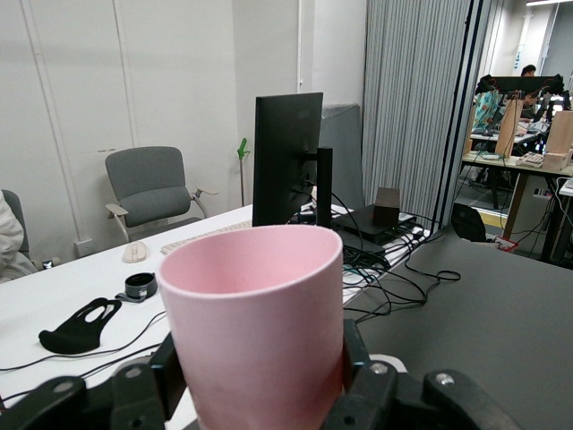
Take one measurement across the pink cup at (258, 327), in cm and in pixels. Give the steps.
Real size ≈ 5.8 cm
Edges: (171, 327), (342, 327)
Apparent size = 342 - 171 = 171 px
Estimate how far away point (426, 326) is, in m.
0.74
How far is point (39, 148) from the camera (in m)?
1.76
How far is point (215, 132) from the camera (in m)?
2.51
